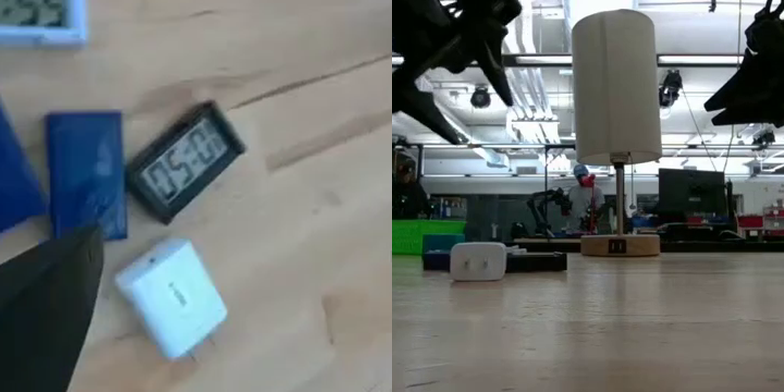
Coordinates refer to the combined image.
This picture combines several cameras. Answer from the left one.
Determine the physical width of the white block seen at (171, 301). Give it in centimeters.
3.7cm
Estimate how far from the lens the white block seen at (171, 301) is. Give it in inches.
8.6in
